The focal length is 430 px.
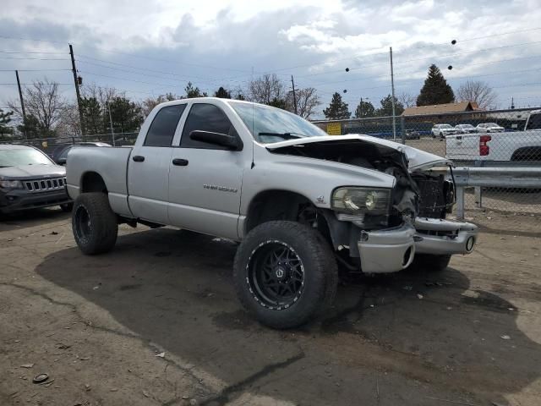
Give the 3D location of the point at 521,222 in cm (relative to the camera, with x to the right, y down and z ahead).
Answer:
(432, 34, 738)

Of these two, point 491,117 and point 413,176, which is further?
point 491,117

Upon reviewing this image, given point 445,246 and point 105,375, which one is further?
point 445,246

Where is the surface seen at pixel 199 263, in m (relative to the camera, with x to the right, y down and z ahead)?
(-0.91, 0.77, 5.46)

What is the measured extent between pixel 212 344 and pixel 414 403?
1.51 m

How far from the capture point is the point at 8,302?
4.23 metres

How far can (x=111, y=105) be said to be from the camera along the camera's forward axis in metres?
36.3

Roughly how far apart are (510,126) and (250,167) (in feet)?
27.7

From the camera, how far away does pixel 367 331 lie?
3.50 metres

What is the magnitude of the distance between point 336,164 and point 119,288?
8.87 feet

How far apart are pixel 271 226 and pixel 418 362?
1497 millimetres

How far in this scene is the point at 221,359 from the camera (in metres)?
3.07

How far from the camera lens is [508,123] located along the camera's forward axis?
9.76 m

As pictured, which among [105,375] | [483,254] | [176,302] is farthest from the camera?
[483,254]

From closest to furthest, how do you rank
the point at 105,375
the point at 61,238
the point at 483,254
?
the point at 105,375 → the point at 483,254 → the point at 61,238

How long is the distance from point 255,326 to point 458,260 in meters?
3.08

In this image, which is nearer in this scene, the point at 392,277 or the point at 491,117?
the point at 392,277

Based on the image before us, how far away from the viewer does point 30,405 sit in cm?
258

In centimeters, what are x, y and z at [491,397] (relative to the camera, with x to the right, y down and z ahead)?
(133, 117, 258)

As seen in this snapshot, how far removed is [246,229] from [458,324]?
78.9 inches

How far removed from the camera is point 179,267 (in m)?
5.29

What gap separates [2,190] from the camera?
340 inches

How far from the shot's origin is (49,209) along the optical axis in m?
10.7
